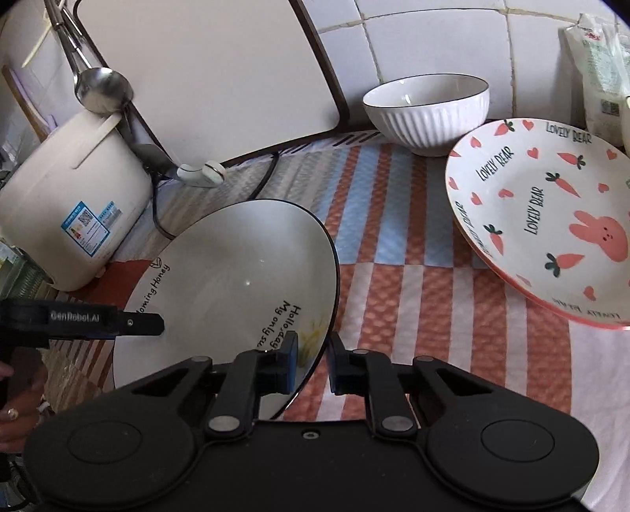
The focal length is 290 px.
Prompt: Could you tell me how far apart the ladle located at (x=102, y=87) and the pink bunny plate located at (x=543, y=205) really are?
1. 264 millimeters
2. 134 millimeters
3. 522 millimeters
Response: 3. 522 millimeters

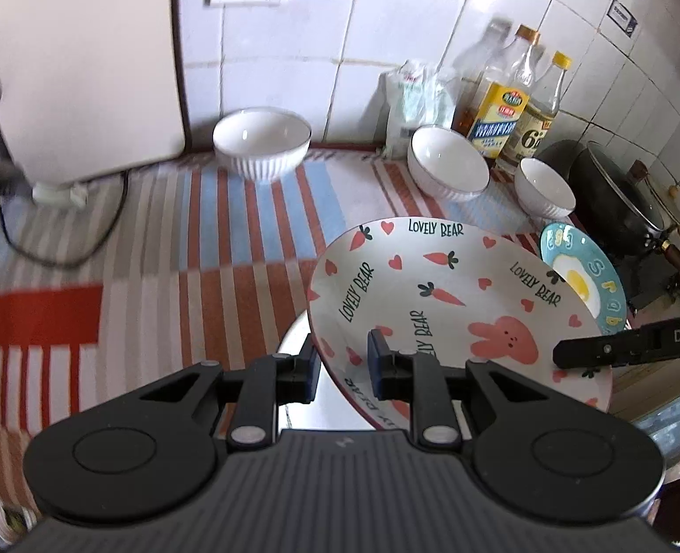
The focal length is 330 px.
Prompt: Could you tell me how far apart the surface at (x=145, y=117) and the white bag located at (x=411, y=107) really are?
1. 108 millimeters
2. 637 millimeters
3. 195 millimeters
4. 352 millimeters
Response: 4. 352 millimeters

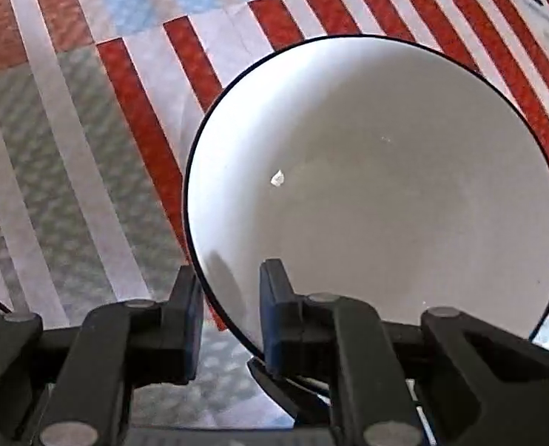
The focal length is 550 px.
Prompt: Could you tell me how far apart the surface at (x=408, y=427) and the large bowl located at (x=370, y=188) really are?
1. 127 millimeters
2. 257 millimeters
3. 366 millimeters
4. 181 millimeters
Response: 1. 127 millimeters

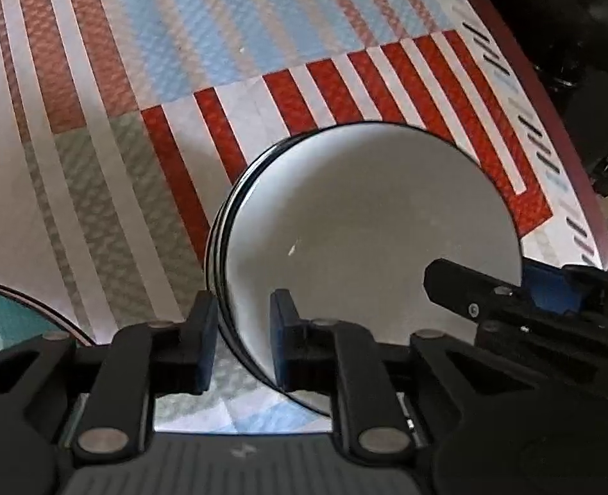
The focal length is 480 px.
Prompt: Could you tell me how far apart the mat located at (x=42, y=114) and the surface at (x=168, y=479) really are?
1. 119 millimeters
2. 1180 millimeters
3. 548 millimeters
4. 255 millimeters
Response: 4. 255 millimeters

